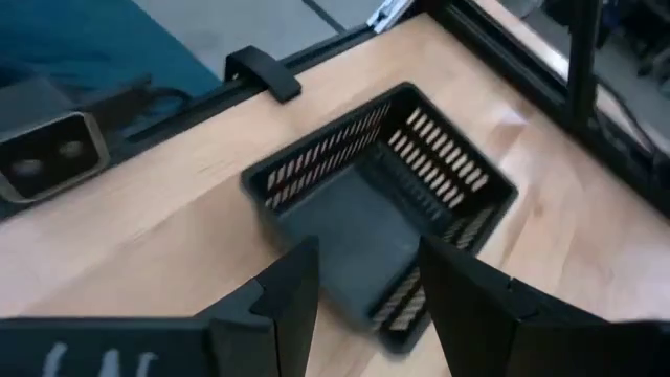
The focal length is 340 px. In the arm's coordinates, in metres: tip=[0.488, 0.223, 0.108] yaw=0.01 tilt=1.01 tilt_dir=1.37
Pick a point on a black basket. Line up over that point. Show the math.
Black basket: at (384, 179)
Spot straight below the gripper: (299, 323)
Error right in the picture ~ 0.057 m
Error up in the picture ~ 0.110 m
Picture right, in the arm's axes = (cos(yaw), sin(yaw)) = (cos(0.01), sin(0.01)) = (1.000, 0.010)
Picture up, in the arm's axes = (-sin(yaw), cos(yaw)) = (-0.010, 1.000)
Move = error right * picture right + error up * picture up = 0.057 * (1.000, 0.010) + 0.110 * (-0.010, 1.000) = (0.056, 0.111) m
Goal = tip + move = (0.488, 0.223) + (0.056, 0.111) = (0.544, 0.334) m
Length of the move = sqrt(0.056**2 + 0.111**2) = 0.124 m
Lined up before moving (within 0.02 m)? 0.124 >= 0.02, so no
